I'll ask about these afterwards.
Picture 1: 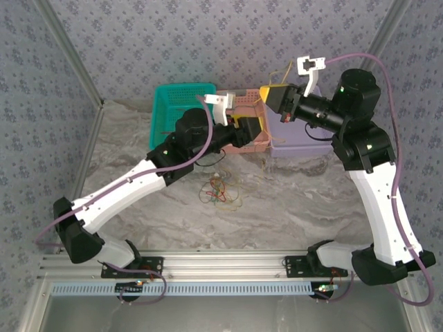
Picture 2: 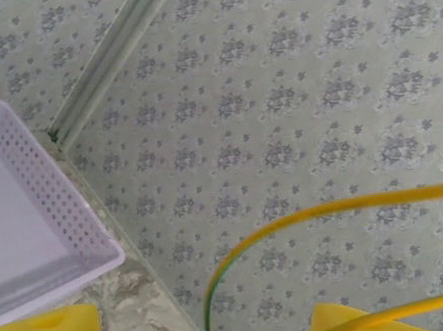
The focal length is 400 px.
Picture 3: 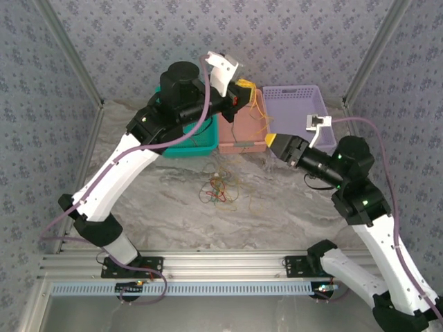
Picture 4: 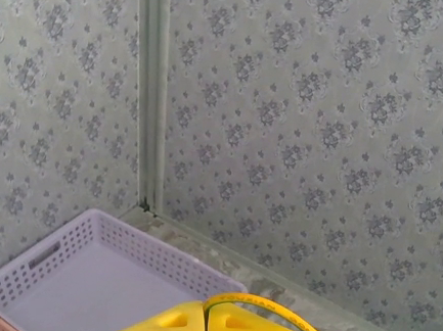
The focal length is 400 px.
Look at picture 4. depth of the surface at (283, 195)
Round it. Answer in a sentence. That's 75 cm.
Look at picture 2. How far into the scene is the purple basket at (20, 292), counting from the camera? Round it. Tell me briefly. 50 cm or so.
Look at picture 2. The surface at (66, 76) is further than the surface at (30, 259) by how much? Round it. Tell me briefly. 20 cm, approximately.
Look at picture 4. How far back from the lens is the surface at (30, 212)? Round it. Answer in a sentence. I'd estimate 66 cm.
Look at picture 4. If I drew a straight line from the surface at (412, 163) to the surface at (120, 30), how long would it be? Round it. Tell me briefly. Close to 52 cm.
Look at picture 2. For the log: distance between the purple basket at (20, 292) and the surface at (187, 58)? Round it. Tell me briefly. Around 45 cm, point to point.
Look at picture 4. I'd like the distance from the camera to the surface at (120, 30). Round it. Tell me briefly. 69 cm, roughly.
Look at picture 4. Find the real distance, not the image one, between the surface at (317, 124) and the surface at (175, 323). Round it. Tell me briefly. ~61 cm
